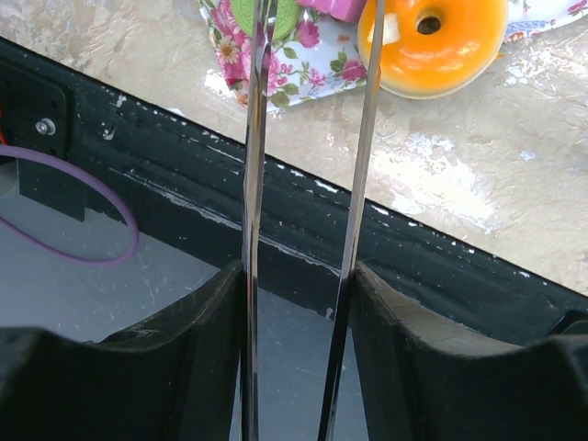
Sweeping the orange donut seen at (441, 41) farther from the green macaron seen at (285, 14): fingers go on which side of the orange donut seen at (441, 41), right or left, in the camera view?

left

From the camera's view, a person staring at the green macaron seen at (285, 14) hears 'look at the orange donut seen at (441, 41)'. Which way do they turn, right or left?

right

